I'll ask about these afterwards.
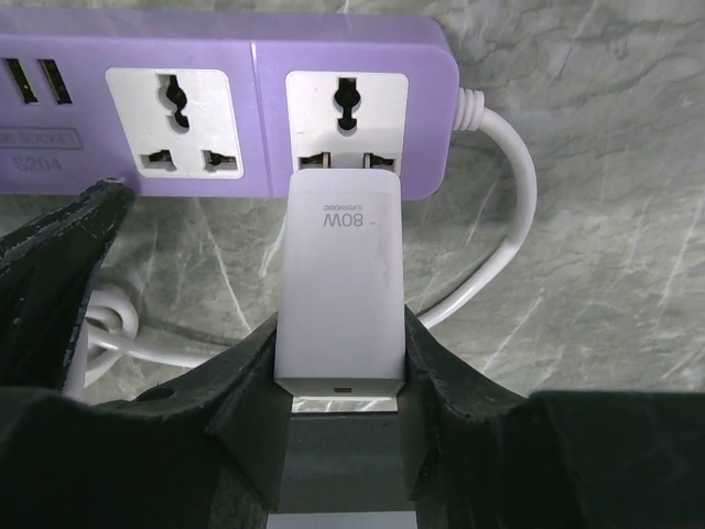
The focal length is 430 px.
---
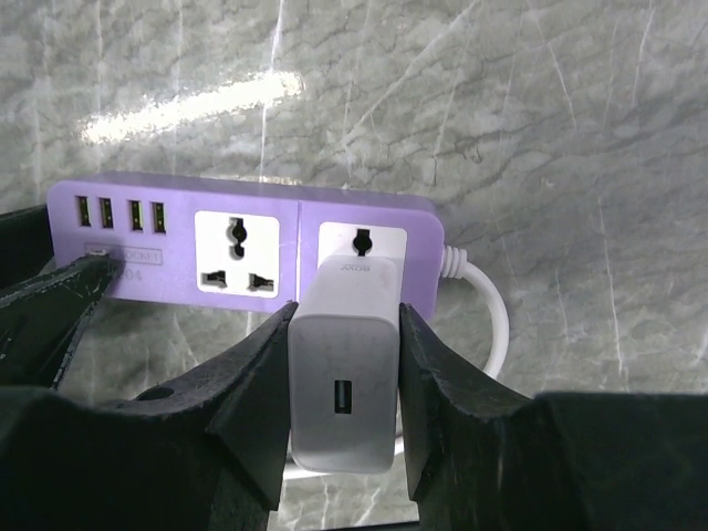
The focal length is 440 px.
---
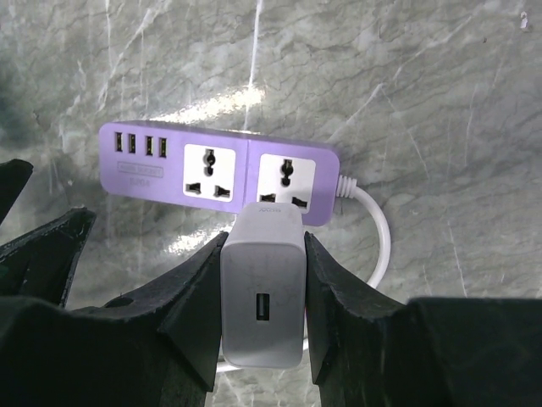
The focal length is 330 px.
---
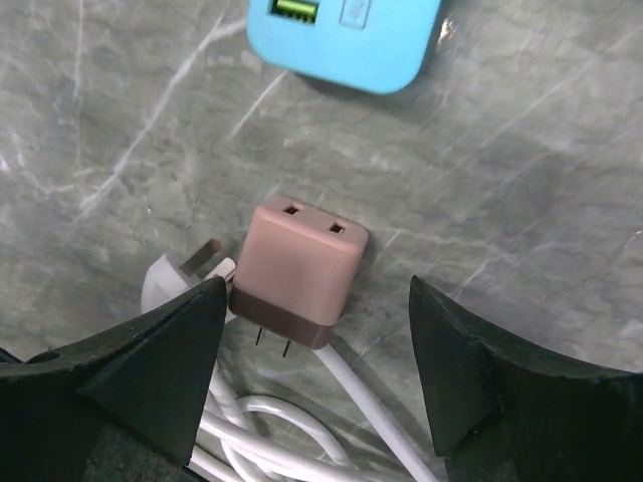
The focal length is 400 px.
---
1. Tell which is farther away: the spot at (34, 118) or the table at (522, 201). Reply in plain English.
Probably the spot at (34, 118).
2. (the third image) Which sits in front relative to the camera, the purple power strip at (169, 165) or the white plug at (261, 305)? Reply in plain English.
The nearer one is the white plug.
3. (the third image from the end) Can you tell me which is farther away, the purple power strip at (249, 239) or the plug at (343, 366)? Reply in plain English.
The purple power strip is the more distant one.
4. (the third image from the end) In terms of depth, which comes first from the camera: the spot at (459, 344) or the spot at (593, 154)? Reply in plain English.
The closer one is the spot at (593, 154).
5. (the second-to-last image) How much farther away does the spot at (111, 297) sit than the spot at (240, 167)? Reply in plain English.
8.2 cm, approximately.
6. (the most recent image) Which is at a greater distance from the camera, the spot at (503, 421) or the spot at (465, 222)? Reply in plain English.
That would be the spot at (465, 222).
